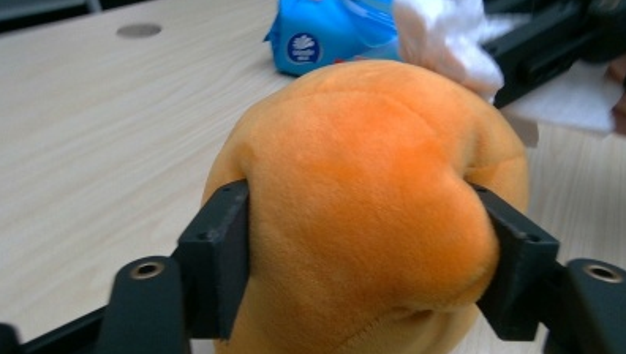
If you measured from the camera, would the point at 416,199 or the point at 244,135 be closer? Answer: point at 416,199
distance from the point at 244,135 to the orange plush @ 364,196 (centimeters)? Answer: 3.9
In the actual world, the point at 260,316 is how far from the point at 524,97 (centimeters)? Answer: 11.3
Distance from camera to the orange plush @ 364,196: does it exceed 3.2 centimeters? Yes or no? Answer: yes
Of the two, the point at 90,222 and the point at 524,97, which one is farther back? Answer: point at 90,222
